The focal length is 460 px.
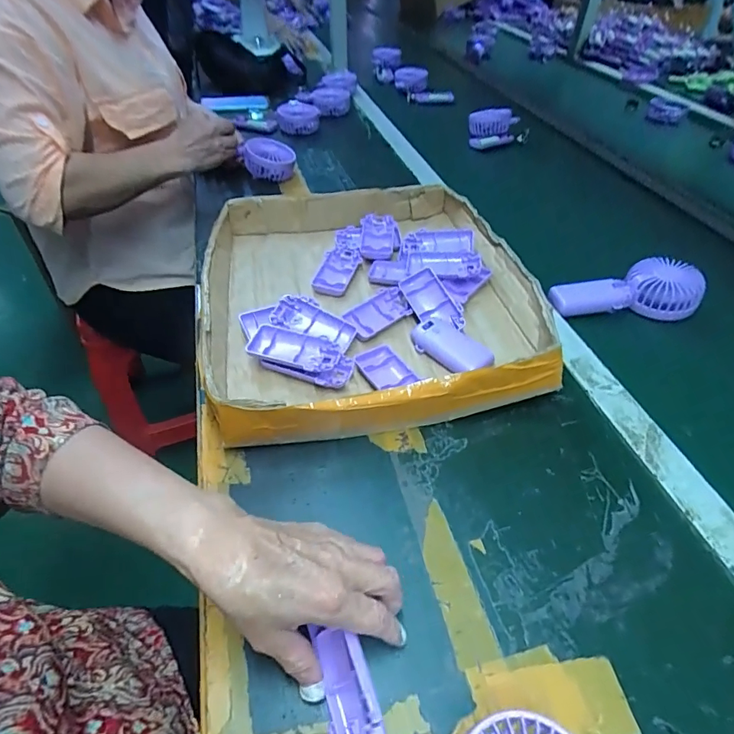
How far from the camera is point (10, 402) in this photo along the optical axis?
1.015 feet

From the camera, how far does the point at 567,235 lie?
1.313 m

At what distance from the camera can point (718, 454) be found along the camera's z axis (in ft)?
2.057

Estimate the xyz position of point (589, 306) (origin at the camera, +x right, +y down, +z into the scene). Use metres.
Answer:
(0.286, -0.078, 0.587)

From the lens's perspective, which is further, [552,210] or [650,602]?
[552,210]

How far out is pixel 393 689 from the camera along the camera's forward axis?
0.303 m

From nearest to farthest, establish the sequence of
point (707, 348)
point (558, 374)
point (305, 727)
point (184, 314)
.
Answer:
point (305, 727) < point (558, 374) < point (184, 314) < point (707, 348)

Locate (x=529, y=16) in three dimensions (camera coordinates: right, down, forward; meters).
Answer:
(0.813, -1.751, 2.285)

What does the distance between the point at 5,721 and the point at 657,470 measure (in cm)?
48.1

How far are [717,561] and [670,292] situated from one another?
33.8cm

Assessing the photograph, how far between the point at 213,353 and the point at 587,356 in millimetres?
422

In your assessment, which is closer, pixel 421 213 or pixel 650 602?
pixel 650 602

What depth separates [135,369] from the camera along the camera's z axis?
1.453m

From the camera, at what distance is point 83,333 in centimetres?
101.2

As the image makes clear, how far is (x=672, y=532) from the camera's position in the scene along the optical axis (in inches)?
15.07

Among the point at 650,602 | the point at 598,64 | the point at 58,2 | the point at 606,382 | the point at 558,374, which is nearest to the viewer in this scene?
the point at 650,602

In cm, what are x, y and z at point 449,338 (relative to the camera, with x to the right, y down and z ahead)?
(9.3, -3.2, 51.8)

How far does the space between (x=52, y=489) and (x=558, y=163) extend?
1240 millimetres

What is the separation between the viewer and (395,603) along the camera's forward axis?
313mm

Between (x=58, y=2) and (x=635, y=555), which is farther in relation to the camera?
(x=58, y=2)

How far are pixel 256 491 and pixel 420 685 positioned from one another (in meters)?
0.194

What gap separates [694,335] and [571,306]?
32.10 inches

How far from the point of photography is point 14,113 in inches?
22.60
